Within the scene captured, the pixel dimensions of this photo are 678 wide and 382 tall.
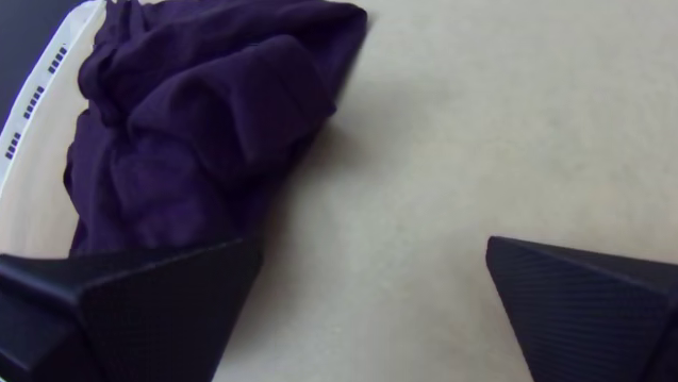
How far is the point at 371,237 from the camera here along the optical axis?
167 mm

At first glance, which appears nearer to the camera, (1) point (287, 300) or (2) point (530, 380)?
(2) point (530, 380)

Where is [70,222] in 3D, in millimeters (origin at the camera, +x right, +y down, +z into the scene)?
(-273, 40, 297)

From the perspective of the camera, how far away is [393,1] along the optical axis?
0.697ft

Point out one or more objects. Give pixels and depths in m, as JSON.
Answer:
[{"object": "t-shirt", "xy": [207, 112], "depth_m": 0.149}]

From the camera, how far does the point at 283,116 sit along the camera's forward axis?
160mm

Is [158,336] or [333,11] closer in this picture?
[158,336]

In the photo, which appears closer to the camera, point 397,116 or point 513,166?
point 513,166

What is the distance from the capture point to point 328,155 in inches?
7.54

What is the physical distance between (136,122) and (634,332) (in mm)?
196

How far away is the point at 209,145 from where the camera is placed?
0.152m

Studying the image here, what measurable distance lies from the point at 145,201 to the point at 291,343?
0.096 meters

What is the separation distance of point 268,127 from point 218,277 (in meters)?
0.086

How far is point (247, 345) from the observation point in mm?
175

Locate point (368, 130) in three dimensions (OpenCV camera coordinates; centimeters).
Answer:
(1.5, -3.1, 18.6)

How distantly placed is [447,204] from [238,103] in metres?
0.101

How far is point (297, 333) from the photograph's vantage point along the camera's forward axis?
0.166 metres

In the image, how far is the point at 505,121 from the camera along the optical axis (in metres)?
0.157
